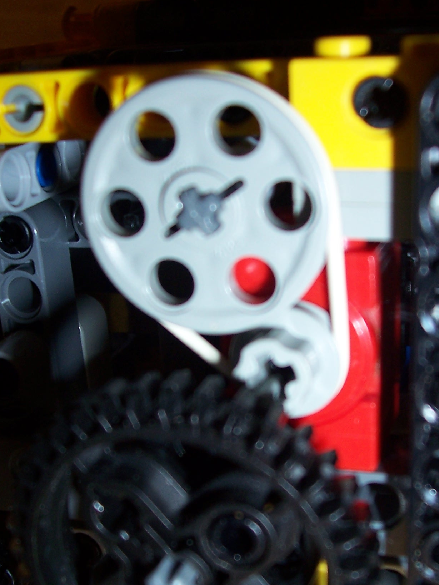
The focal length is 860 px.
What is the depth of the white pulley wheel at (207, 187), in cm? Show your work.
Endpoints: (207, 73), (207, 334)
Real size ~ 2.5 cm
Size in pixels = 334 - 73 = 261 px
Depth = focal length * real size / size in pixels = 860 * 2.5 / 261 = 8.2 cm
